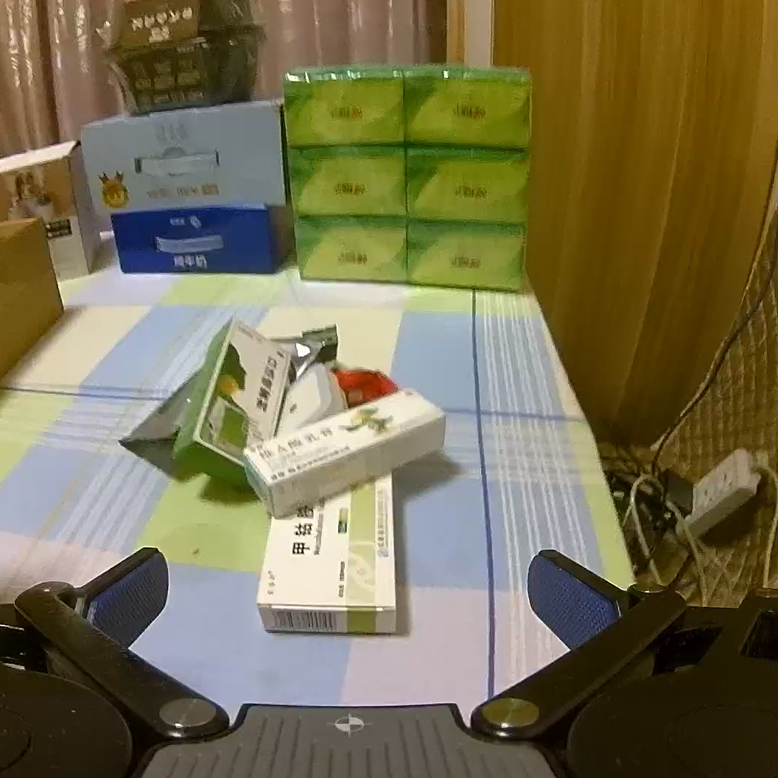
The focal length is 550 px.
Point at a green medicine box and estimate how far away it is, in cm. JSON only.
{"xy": [233, 414], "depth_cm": 36.3}
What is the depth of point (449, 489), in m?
0.375
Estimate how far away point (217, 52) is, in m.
0.515
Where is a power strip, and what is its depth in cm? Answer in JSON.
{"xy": [719, 495], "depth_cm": 63.6}
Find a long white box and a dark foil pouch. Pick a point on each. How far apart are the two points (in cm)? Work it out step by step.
Long white box: at (332, 561), depth ≈ 29.4 cm
Dark foil pouch: at (155, 436), depth ≈ 38.2 cm
Gap in the image plane ≈ 14.6 cm
Depth gap = 38.2 - 29.4 = 8.8 cm
Total distance = sqrt(gap in the image plane^2 + depth gap^2) = sqrt(14.6^2 + 8.8^2) = 17.0 cm
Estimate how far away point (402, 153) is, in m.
0.540
